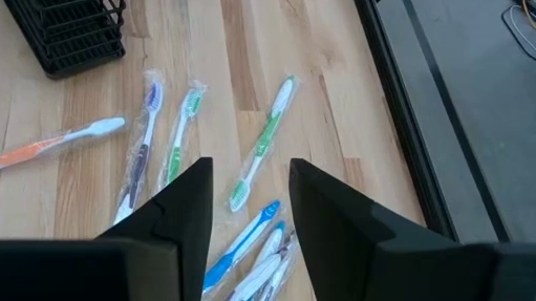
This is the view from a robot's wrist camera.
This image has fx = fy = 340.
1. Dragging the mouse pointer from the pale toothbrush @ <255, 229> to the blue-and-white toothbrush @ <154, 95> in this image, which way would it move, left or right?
Left
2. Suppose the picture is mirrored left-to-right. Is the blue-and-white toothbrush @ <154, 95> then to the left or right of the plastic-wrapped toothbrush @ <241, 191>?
Right
